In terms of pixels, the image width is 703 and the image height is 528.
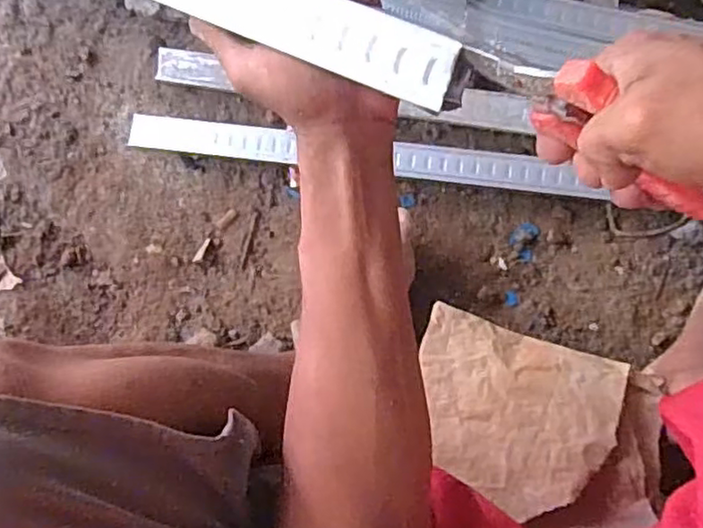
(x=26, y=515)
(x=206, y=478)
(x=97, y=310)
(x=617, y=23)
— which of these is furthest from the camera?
(x=97, y=310)

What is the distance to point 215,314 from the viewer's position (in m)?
0.689

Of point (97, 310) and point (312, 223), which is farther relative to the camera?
point (97, 310)

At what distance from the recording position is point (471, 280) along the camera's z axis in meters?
0.675

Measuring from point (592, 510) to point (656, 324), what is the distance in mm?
202

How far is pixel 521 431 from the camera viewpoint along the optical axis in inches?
21.09

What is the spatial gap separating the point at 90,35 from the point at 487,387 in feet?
1.854

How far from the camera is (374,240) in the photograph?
0.347 meters

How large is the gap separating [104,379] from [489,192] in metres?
0.469

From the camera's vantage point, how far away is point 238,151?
2.225ft

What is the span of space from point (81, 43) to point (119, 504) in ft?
1.950

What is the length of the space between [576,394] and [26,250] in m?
0.571

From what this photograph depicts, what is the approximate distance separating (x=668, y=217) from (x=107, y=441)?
1.889 feet

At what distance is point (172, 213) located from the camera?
70.3 cm

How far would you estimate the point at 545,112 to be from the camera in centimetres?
31.2

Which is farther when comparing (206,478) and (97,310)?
(97,310)

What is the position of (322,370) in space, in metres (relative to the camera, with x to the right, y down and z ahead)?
(-0.015, 0.054, 0.338)

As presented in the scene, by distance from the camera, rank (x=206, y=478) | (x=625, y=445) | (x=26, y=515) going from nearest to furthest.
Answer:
(x=26, y=515), (x=206, y=478), (x=625, y=445)

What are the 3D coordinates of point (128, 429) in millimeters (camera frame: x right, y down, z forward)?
(-99, 74, 290)

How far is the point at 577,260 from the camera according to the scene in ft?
2.180

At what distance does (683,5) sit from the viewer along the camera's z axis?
66.8 centimetres

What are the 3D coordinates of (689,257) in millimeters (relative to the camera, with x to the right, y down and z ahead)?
(325, -7, 655)

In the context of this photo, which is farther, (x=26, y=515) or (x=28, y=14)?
(x=28, y=14)
